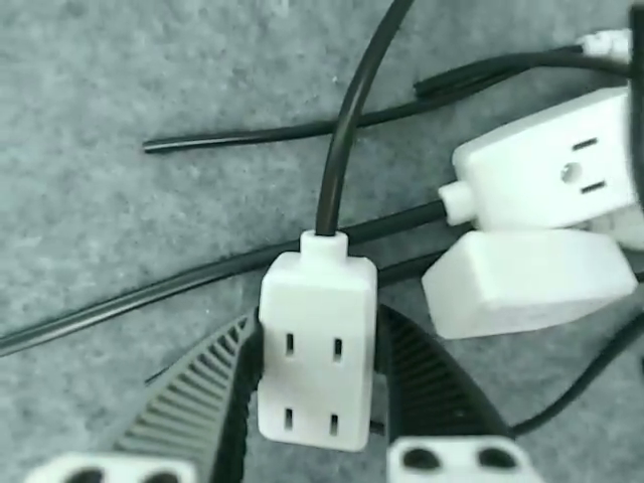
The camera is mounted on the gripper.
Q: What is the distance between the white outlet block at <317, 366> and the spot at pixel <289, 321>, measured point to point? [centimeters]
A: Approximately 1.3 cm
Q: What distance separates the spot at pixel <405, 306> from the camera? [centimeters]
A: Approximately 12.9 cm
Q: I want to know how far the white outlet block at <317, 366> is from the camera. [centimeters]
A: Approximately 11.0 cm
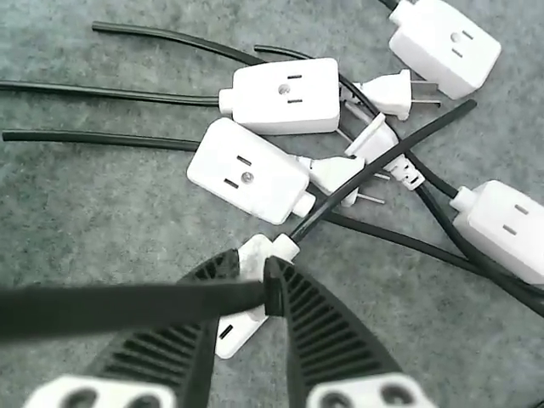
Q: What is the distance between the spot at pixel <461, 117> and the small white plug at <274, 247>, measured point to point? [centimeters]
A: Approximately 11.9 cm
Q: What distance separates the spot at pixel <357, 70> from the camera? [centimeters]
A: Approximately 19.7 cm
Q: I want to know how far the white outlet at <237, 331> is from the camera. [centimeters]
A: Approximately 16.2 cm
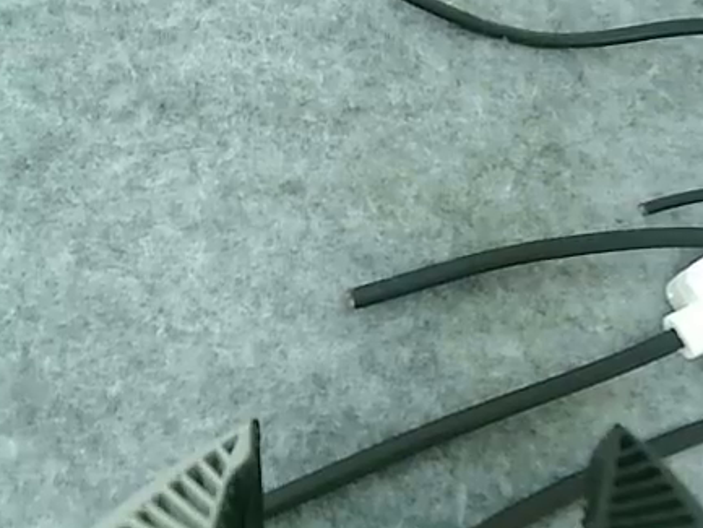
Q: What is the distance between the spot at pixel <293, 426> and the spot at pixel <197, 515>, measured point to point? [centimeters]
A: Approximately 7.0 cm
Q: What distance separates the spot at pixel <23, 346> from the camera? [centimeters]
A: Approximately 16.0 cm
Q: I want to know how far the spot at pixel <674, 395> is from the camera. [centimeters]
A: Approximately 18.4 cm
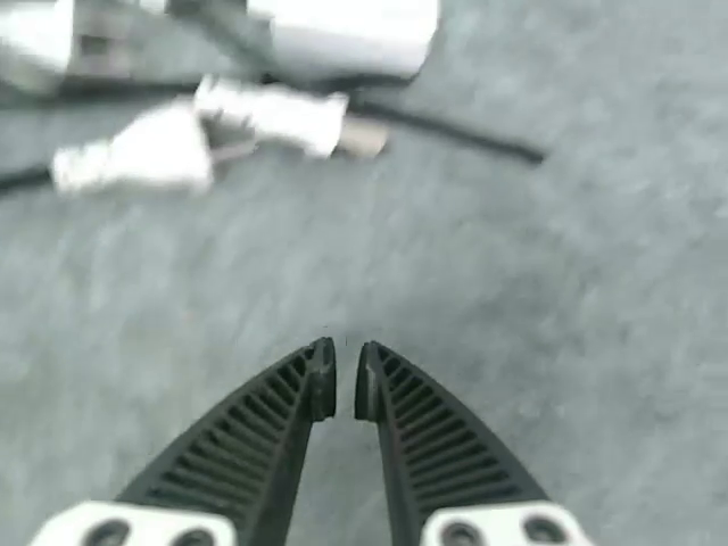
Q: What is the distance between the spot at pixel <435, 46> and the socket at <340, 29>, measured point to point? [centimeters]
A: Approximately 4.4 cm
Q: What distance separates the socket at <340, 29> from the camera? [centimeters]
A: Approximately 15.5 cm
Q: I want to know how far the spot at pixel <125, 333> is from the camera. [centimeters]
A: Approximately 14.2 cm
